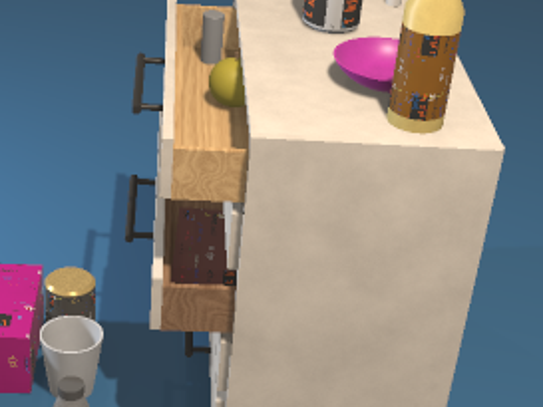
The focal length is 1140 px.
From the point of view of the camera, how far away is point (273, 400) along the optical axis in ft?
4.367

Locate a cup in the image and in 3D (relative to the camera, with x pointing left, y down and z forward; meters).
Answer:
(70, 338), at (0.262, 0.176, 1.474)

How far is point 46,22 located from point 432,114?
1.552 metres

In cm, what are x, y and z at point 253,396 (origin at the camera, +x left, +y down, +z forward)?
(2.1, 22.6, 132.6)

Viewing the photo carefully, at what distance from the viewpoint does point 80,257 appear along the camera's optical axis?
1.746m

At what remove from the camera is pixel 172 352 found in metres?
1.560

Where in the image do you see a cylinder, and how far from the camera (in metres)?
(211,36), 1.500 metres

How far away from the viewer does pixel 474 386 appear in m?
1.557

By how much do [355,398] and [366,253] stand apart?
20.4 centimetres

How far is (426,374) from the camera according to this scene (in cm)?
132.6

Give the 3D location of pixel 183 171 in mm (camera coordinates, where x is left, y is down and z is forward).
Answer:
(92, -33, 1193)

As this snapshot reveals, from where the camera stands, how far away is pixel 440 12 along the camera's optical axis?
44.82 inches

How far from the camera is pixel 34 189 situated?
1912mm

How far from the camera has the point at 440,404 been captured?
4.429ft
